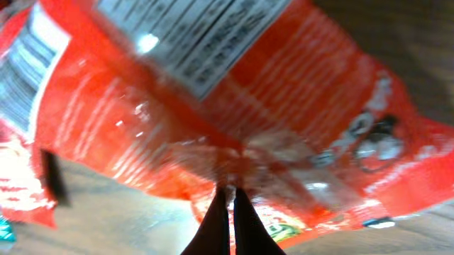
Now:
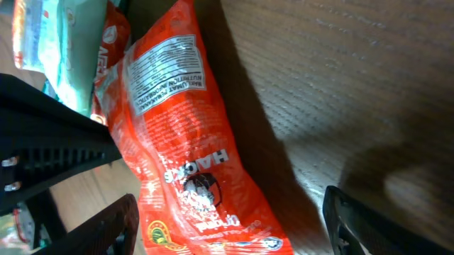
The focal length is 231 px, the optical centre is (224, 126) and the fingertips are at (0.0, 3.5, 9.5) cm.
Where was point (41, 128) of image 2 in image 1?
out of view
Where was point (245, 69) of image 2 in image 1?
out of view
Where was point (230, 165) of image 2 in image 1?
[397, 85]
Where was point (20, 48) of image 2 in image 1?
out of view
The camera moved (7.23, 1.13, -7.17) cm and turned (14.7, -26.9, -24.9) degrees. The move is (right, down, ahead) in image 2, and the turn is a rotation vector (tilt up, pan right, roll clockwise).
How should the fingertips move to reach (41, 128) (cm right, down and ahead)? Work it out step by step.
Same point in image 1: out of view, so can't triangulate
Estimated depth: about 12.6 cm
Right of the camera = (x - centre x) * depth / focal length = (41 - 224) * 12.6 / 231 = -10.0 cm
Down from the camera = (y - centre y) * depth / focal length = (128 - 126) * 12.6 / 231 = 0.1 cm
From the fingertips = (right, down, depth) - fingertips = (-10.0, 0.1, 12.6) - (0.0, 3.5, 9.5) = (-10.0, -3.4, 3.1) cm
Between the fingers? no
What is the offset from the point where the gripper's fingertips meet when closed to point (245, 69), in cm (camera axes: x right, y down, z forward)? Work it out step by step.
Same point in image 1: out of view, so can't triangulate
Estimated depth: about 12.3 cm
Right of the camera = (x - centre x) * depth / focal length = (245 - 224) * 12.3 / 231 = 1.1 cm
Down from the camera = (y - centre y) * depth / focal length = (69 - 126) * 12.3 / 231 = -3.0 cm
From the fingertips = (right, down, depth) - fingertips = (1.1, -3.0, 12.3) - (0.0, 3.5, 9.5) = (1.1, -6.5, 2.8) cm
Between the fingers? no
